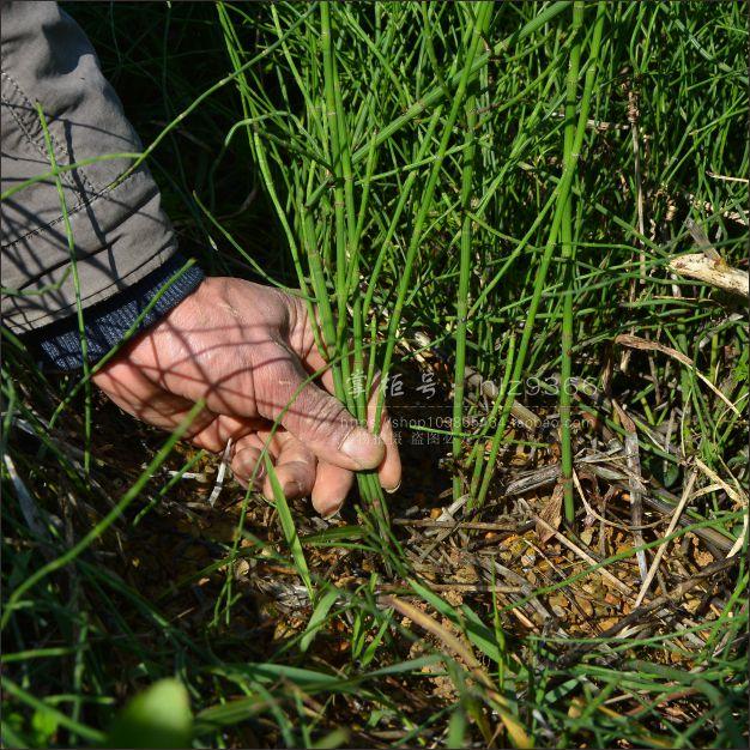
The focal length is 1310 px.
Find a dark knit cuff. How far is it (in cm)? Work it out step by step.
Location: (116, 316)
Edge pixels: (42, 357), (200, 270)
Size in pixels = sqrt((200 - 42)**2 + (357 - 270)**2) = 180 px
True size ~ 8.2 cm
Depth = focal length * true size / size in pixels = 1310 * 8.2 / 180 = 59.7 cm
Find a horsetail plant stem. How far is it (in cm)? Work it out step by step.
Location: (464, 294)
Edge pixels: (453, 499), (471, 96)
Size in pixels = sqrt((471 - 453)**2 + (499 - 96)**2) = 403 px
True size ~ 17.6 cm
Depth = focal length * true size / size in pixels = 1310 * 17.6 / 403 = 57.2 cm
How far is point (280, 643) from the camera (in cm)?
53.9
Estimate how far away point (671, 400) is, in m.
0.664
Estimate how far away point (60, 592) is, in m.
0.486
